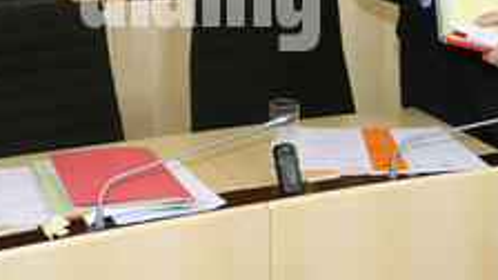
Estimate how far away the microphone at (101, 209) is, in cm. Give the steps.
Edges: (97, 194), (297, 120)
Physical span across the line of sight ≈ 37.6 cm
Span in the image = √((297 - 97)² + (194 - 120)²) = 213 px
Focal length ≈ 850 px
Distance = focal length · physical span / span in the image = 850 · 37.6 / 213 = 150.0 cm
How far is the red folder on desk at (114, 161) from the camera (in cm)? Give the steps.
Edges: (49, 156), (190, 196)
Physical span across the line of sight ≈ 29.6 cm
Span in the image = √((190 - 49)² + (196 - 156)²) = 147 px
Distance = focal length · physical span / span in the image = 850 · 29.6 / 147 = 171.2 cm
